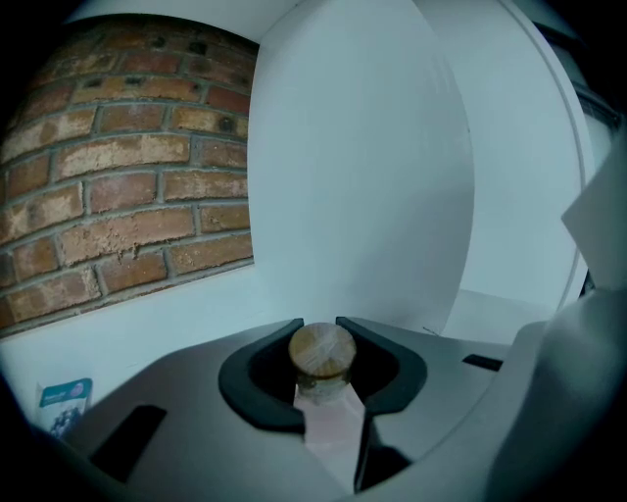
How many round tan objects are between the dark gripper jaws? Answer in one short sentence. There is one round tan object between the jaws.
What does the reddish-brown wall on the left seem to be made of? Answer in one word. Brick
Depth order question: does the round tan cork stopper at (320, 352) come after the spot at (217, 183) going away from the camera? No
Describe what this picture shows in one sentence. A wide-angle view from a gripper shows its dark jaws around a round tan object, with white panels and a patterned wall behind.
